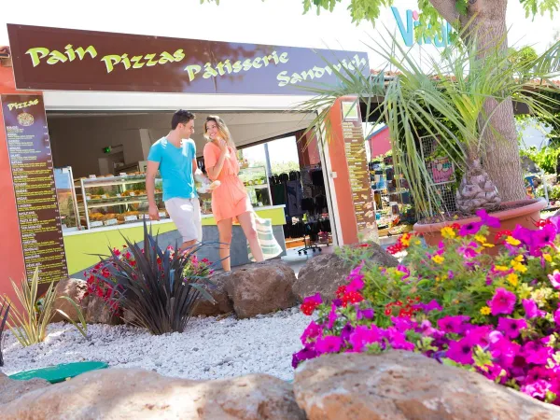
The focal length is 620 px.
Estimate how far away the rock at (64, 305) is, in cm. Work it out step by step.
Edges: (72, 277), (66, 320)
True size ≈ 34.7 cm
Size in the image = √((72 - 66)² + (320 - 277)²) = 43 px
Depth = focal length · true size / size in the image = 620 · 34.7 / 43 = 500.3 cm
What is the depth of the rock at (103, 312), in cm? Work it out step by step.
Edges: (85, 317), (123, 317)
True size ≈ 28.3 cm
Size in the image = 123 - 85 = 38 px
Depth = focal length · true size / size in the image = 620 · 28.3 / 38 = 461.7 cm
